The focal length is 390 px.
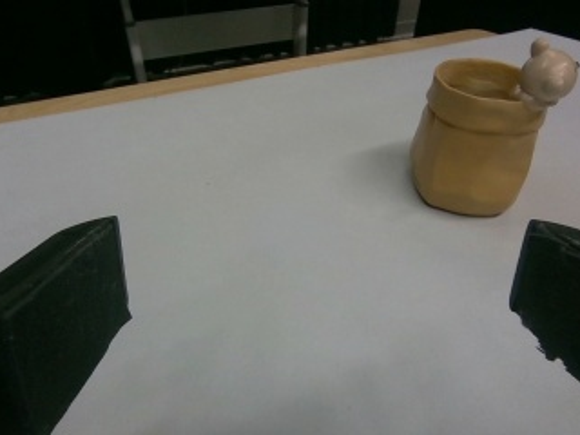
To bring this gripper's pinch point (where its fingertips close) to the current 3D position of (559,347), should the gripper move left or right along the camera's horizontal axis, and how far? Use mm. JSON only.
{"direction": "right", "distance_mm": 45}

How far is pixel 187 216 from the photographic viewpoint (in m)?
0.263

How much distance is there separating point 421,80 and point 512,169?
9.80 inches

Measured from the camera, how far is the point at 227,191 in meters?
0.285

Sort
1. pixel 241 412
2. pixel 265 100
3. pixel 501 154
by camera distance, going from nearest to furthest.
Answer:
pixel 241 412 < pixel 501 154 < pixel 265 100

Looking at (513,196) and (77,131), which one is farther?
(77,131)

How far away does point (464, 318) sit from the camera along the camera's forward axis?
0.204m

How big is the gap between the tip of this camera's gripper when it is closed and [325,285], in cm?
11.1

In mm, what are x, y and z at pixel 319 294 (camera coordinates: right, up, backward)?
(16, -42, -214)

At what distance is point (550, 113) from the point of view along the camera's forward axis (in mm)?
393

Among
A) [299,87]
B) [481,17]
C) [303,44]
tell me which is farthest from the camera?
[303,44]

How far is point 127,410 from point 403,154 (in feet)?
0.871

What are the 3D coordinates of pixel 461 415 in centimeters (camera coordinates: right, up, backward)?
(7.2, -8.4, -16.6)

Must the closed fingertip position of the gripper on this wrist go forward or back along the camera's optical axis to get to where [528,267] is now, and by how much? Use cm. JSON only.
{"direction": "back", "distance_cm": 3.1}

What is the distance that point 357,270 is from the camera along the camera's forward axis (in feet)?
0.747

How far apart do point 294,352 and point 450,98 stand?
0.170 metres

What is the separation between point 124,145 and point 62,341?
11.65 inches

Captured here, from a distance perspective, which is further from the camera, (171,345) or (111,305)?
(171,345)

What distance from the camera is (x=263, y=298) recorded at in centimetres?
21.2

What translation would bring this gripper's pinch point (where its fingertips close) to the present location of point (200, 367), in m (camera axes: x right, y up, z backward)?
(-0.049, -0.062, -0.067)

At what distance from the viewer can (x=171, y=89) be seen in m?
0.472

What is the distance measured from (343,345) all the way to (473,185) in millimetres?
134

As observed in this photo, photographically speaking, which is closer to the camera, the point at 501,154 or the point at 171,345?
the point at 171,345

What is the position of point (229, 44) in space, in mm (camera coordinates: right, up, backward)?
(-273, 774, -1751)

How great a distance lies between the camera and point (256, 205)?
0.272 m

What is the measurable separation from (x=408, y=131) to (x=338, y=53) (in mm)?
290

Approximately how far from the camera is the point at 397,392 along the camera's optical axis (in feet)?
0.570
